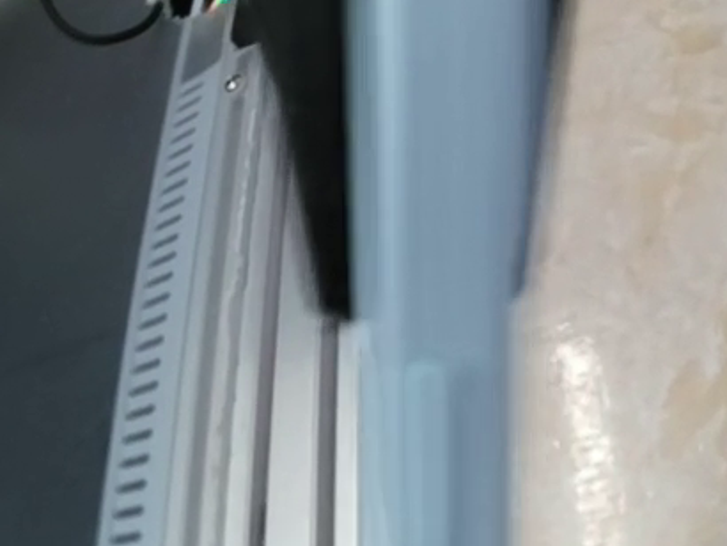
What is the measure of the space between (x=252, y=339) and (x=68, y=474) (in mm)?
111

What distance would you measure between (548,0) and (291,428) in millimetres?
273

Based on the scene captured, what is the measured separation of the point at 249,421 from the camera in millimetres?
337

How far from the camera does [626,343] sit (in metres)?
0.262

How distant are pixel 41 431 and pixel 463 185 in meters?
0.392

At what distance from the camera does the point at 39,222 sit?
1.665 ft

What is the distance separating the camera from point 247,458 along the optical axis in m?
0.329

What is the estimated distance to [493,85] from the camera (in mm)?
63

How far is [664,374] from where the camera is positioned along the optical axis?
0.249 meters

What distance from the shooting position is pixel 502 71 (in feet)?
0.205

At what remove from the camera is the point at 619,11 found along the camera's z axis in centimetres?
32.4

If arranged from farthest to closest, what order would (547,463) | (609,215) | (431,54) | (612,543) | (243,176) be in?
1. (243,176)
2. (609,215)
3. (547,463)
4. (612,543)
5. (431,54)

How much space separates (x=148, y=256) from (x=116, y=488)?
11.5 centimetres

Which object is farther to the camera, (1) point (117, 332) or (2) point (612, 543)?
(1) point (117, 332)

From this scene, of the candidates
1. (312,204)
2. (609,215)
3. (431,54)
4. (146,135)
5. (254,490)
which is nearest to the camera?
(431,54)

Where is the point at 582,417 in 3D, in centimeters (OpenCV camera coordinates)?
(6.4, 4.3, 25.9)

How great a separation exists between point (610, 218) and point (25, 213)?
0.372 m

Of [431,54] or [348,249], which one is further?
[348,249]

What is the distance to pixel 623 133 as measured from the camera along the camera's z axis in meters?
0.297

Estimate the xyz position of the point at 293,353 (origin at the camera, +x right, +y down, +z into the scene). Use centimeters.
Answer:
(-2.6, 3.0, 34.1)

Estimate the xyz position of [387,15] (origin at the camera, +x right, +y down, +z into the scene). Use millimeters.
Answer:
(2, -18, 61)

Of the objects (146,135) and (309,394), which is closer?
(309,394)

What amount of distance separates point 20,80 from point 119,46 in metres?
0.125
